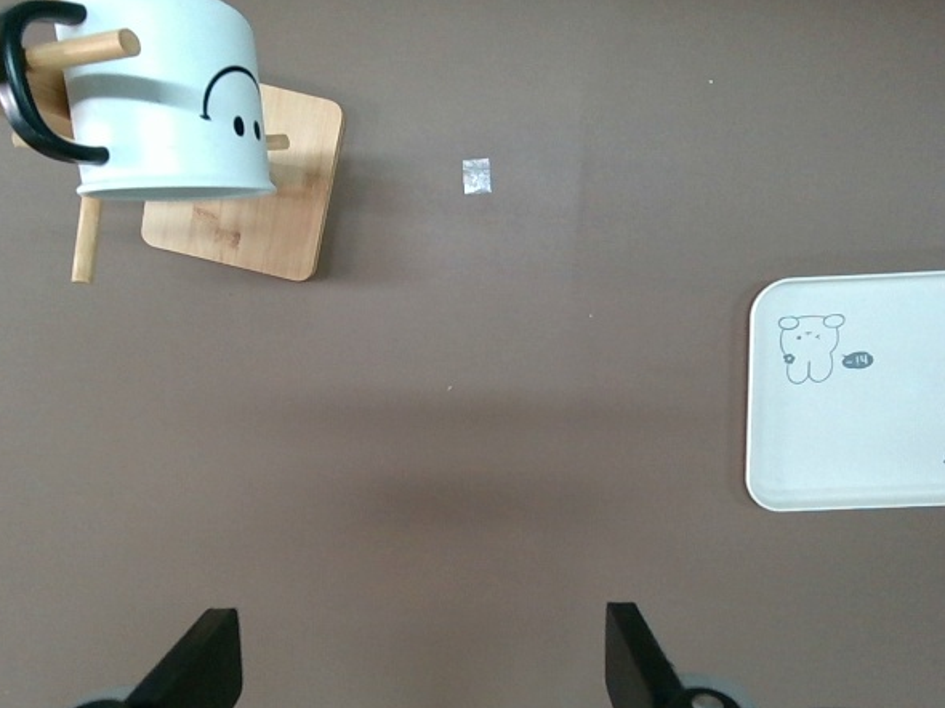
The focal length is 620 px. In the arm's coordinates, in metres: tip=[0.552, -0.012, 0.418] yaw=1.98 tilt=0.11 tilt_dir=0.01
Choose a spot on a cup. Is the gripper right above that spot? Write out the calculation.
Cup: at (167, 117)
Where the gripper would land: (475, 364)
Error right in the image ≈ -0.129 m
Error up in the image ≈ 0.160 m
Image right, in the arm's axes = (cos(yaw), sin(yaw)) = (cos(1.98), sin(1.98)) = (-0.398, 0.917)
Image up, in the arm's axes = (-sin(yaw), cos(yaw)) = (-0.917, -0.398)
Move = error right × image right + error up × image up = -0.129 × (-0.398, 0.917) + 0.160 × (-0.917, -0.398) = (-0.095, -0.182) m
Goal = tip + move = (0.552, -0.012) + (-0.095, -0.182) = (0.457, -0.194) m
Length of the move = √((-0.095)² + (-0.182)²) = 0.205 m
Lined up (within 0.02 m)? 0.205 ≥ 0.02, so no
